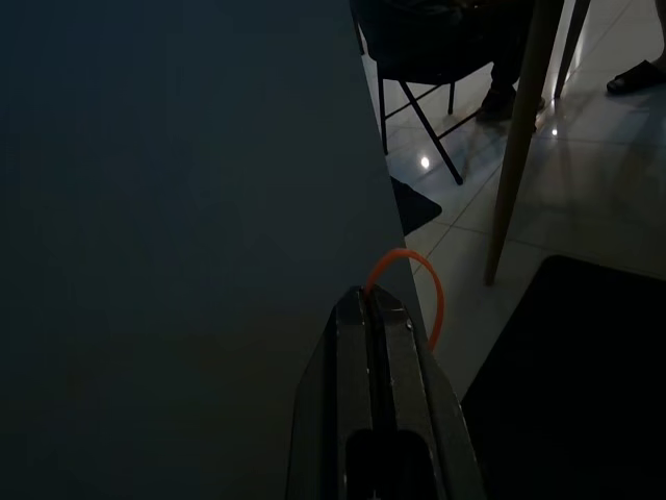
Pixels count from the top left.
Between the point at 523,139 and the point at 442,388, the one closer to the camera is the point at 442,388.
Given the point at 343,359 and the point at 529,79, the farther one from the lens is the point at 529,79.
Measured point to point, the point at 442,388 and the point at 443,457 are 0.6 inches apart.
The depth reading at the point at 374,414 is 2.8 inches.
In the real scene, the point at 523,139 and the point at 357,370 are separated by 34.4 inches, point to point.
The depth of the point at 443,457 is 2.6 inches.
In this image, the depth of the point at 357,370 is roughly 2.9 inches.
